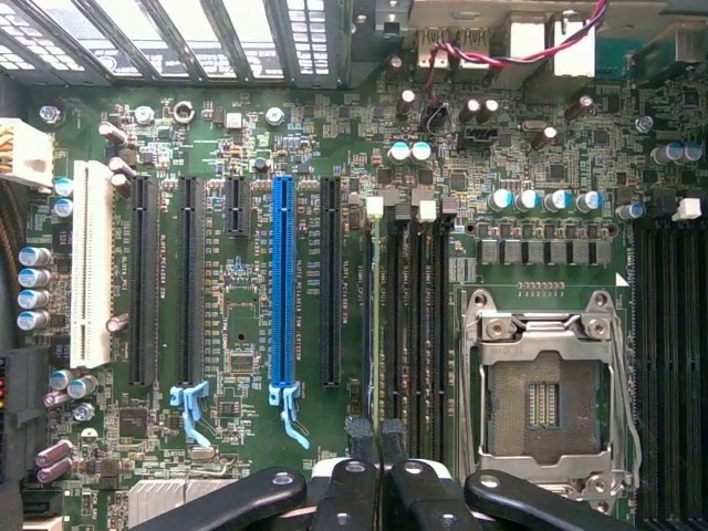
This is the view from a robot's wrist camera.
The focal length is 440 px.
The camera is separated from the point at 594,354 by 19 cm.
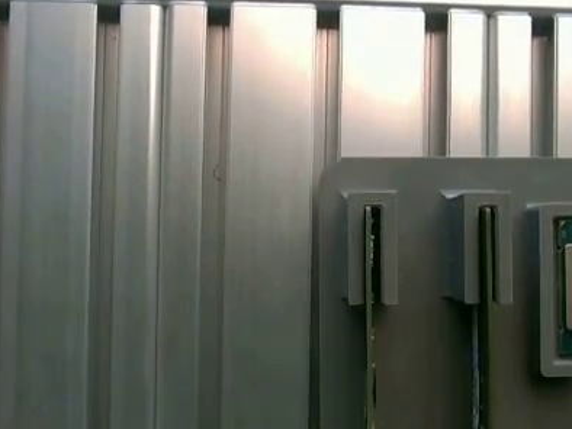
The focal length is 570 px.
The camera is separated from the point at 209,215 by 21 cm.
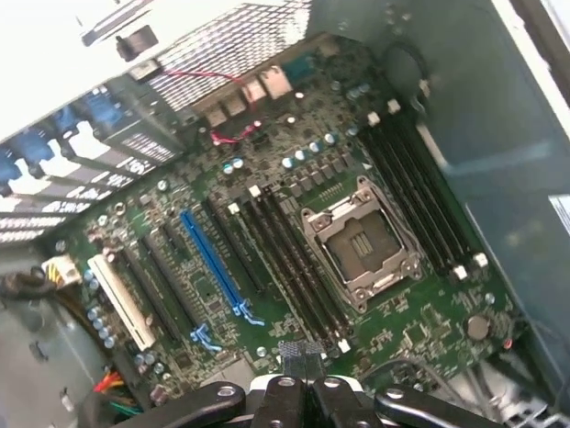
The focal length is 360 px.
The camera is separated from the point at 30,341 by 25 cm.
